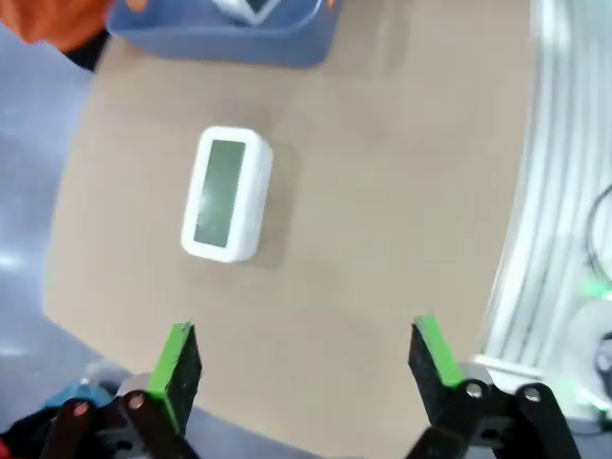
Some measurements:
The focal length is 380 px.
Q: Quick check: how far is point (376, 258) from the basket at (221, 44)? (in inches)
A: 11.2 inches.
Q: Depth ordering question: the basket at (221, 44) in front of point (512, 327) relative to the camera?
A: Yes.
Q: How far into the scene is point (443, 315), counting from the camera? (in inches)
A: 14.3 inches.
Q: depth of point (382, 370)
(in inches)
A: 14.7 inches.
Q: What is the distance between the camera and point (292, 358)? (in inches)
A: 15.6 inches.
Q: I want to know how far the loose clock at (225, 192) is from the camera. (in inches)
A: 14.8 inches.
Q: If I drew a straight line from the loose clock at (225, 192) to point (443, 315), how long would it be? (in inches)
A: 9.9 inches.
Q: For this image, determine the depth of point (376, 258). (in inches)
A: 15.0 inches.
